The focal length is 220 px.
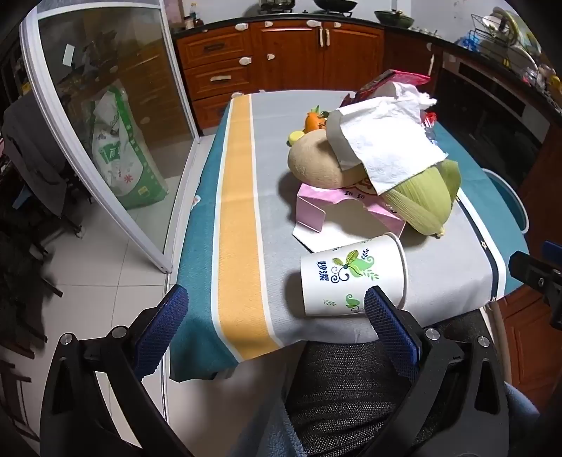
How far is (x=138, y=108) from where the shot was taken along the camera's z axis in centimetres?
74.2

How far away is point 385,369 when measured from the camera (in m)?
0.155

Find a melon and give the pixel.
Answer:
(315, 162)

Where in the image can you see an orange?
[314, 121]

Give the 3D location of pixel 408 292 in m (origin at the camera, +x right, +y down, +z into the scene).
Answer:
(0.138, 0.066, 0.185)

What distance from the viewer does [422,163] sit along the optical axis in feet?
0.565

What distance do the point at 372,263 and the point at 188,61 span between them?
1304 millimetres

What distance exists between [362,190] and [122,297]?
0.906 meters

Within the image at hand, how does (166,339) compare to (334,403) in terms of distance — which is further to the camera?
(334,403)

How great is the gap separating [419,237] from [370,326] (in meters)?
0.126

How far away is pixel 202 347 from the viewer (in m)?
0.189

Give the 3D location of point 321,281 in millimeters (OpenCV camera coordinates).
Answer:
(34, 38, 150)

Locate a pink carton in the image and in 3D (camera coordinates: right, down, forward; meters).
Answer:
[315,206], at (0.041, -0.021, 0.211)

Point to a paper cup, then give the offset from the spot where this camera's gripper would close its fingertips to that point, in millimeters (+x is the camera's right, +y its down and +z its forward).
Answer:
(351, 277), offset (55, 0, 14)

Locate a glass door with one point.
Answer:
(105, 122)

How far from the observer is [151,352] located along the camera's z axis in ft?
0.212

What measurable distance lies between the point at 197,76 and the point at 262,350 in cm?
130.5

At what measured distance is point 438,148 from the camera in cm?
18.4

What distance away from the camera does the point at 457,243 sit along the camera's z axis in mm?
209

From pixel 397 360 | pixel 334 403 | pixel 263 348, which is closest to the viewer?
pixel 397 360

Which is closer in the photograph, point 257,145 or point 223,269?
point 223,269

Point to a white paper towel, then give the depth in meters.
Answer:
(390, 147), 0.174 meters

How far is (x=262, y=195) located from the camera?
0.276m
